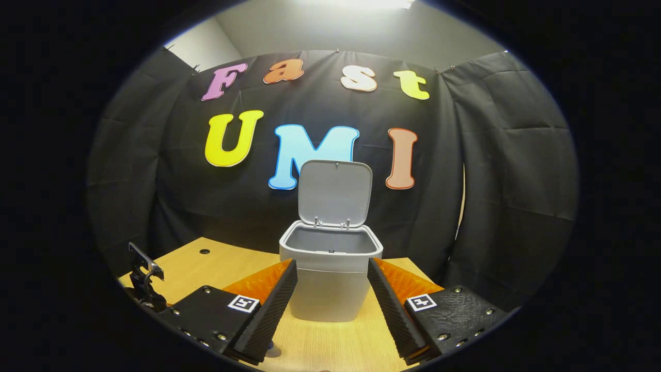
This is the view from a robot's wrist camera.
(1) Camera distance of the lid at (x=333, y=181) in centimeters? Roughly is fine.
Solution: around 42 centimetres
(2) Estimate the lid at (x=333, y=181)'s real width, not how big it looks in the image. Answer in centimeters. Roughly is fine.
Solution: around 19 centimetres
